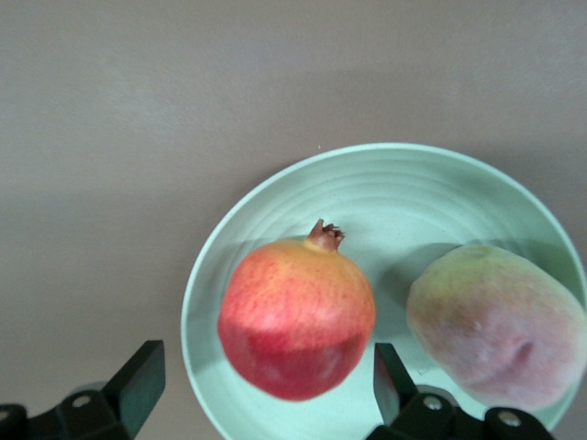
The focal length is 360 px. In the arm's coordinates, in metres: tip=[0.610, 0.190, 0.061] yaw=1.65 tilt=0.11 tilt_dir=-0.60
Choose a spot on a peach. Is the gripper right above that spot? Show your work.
Peach: at (495, 324)
Spot straight below the gripper: (272, 350)
Offset right in the picture ≈ 0.095 m
Offset up in the picture ≈ 0.019 m
Picture right, in the arm's axes = (cos(yaw), sin(yaw)) = (cos(1.65), sin(1.65)) = (-0.079, 0.997)
Picture up, in the arm's axes = (-sin(yaw), cos(yaw)) = (-0.997, -0.079)
Move = offset right × picture right + offset up × picture up = 0.095 × (-0.079, 0.997) + 0.019 × (-0.997, -0.079) = (-0.026, 0.093) m
Goal = tip + move = (0.610, 0.190) + (-0.026, 0.093) = (0.584, 0.283) m
Distance to move = √((-0.026)² + 0.093²) = 0.097 m
Lined up (within 0.02 m)? 0.097 ≥ 0.02, so no
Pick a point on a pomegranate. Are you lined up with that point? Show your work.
Pomegranate: at (295, 316)
Spot straight below the gripper: (272, 350)
Offset right in the picture ≈ 0.012 m
Offset up in the picture ≈ 0.021 m
Picture right, in the arm's axes = (cos(yaw), sin(yaw)) = (cos(1.65), sin(1.65)) = (-0.079, 0.997)
Picture up, in the arm's axes = (-sin(yaw), cos(yaw)) = (-0.997, -0.079)
Move = offset right × picture right + offset up × picture up = 0.012 × (-0.079, 0.997) + 0.021 × (-0.997, -0.079) = (-0.022, 0.010) m
Goal = tip + move = (0.610, 0.190) + (-0.022, 0.010) = (0.588, 0.200) m
Distance to move = √((-0.022)² + 0.010²) = 0.024 m
Lined up (within 0.02 m)? 0.024 ≥ 0.02, so no
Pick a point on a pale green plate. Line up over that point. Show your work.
Pale green plate: at (440, 179)
Spot straight below the gripper: (272, 350)
Offset right in the picture ≈ 0.086 m
Offset up in the picture ≈ 0.074 m
Picture right, in the arm's axes = (cos(yaw), sin(yaw)) = (cos(1.65), sin(1.65)) = (-0.079, 0.997)
Picture up, in the arm's axes = (-sin(yaw), cos(yaw)) = (-0.997, -0.079)
Move = offset right × picture right + offset up × picture up = 0.086 × (-0.079, 0.997) + 0.074 × (-0.997, -0.079) = (-0.081, 0.080) m
Goal = tip + move = (0.610, 0.190) + (-0.081, 0.080) = (0.529, 0.270) m
Distance to move = √((-0.081)² + 0.080²) = 0.114 m
Already lined up (within 0.02 m)? 0.114 ≥ 0.02, so no
